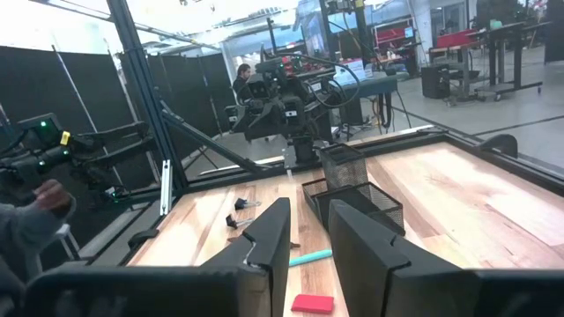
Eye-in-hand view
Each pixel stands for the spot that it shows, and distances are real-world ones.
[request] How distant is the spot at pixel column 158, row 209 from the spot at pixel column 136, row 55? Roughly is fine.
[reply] 383 mm.
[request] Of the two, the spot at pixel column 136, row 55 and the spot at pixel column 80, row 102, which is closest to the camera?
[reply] The spot at pixel column 136, row 55.
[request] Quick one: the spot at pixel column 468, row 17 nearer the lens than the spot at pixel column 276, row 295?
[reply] Nope.
